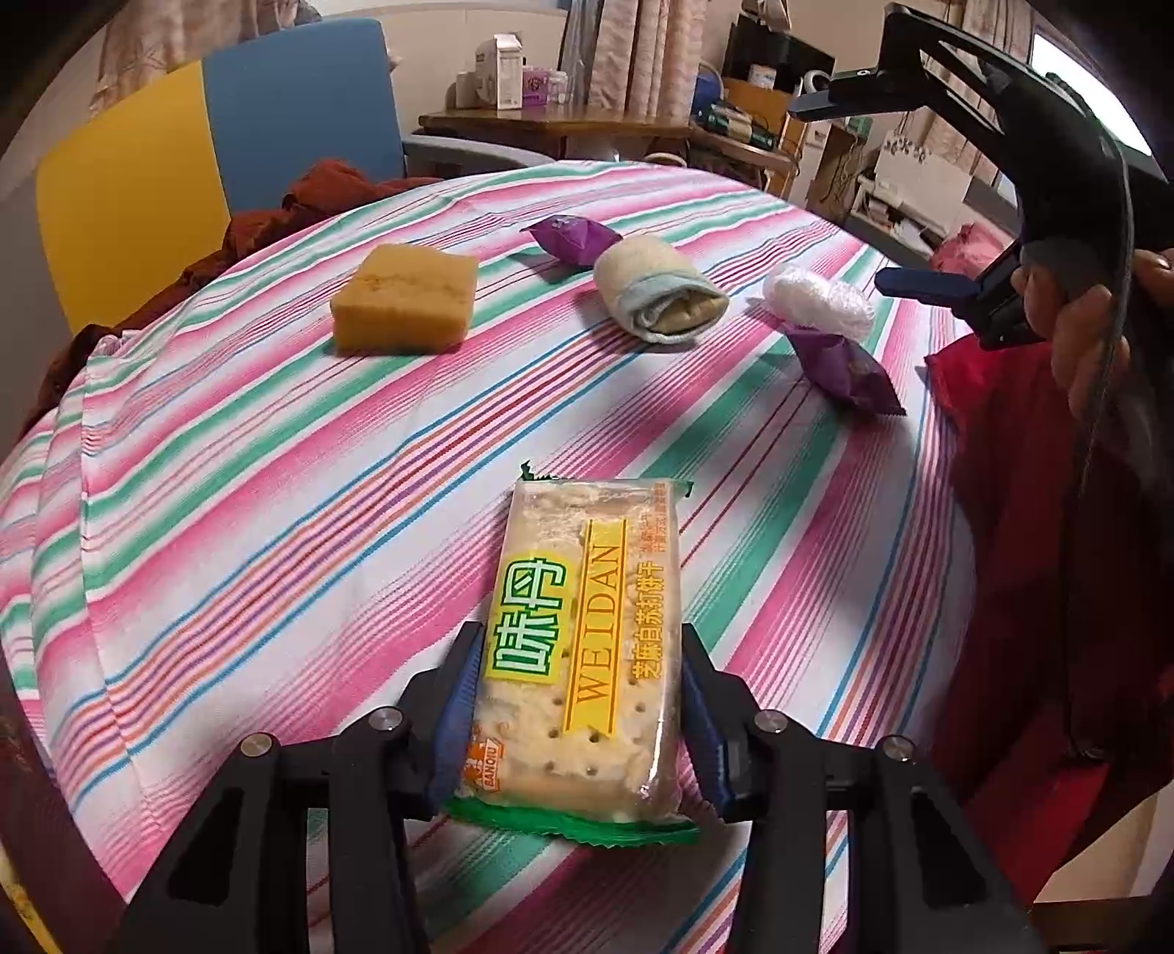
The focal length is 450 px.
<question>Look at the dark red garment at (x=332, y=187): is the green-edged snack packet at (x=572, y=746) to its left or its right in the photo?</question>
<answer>Right</answer>
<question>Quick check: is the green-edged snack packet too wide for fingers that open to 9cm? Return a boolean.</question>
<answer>False</answer>
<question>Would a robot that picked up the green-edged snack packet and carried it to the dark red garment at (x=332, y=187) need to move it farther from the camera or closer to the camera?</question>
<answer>Farther</answer>
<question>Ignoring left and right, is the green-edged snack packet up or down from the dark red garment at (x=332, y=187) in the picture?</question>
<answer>Down</answer>
